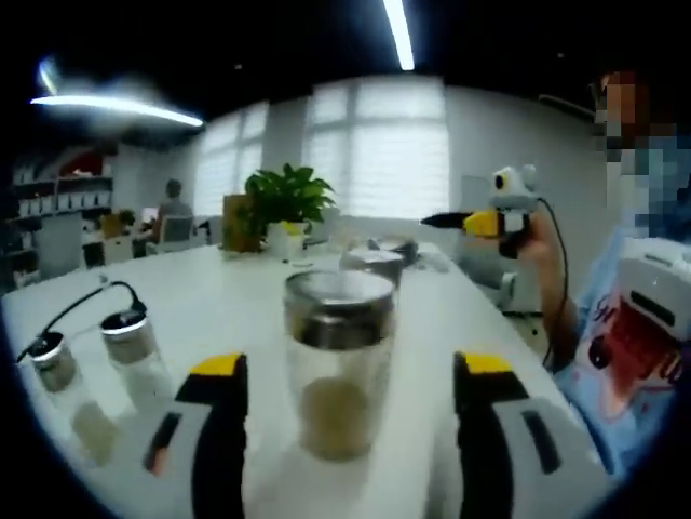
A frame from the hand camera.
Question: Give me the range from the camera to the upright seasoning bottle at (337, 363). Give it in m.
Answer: 0.092 m

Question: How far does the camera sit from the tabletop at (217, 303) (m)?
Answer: 0.359 m

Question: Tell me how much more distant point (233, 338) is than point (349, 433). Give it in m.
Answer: 0.150 m

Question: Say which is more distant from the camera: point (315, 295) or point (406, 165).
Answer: Point (406, 165)

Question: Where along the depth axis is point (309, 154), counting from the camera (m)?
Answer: 2.496 m

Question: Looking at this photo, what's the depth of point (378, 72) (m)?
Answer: 2.085 m

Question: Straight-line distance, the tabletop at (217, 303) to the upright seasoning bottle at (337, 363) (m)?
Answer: 0.364 m

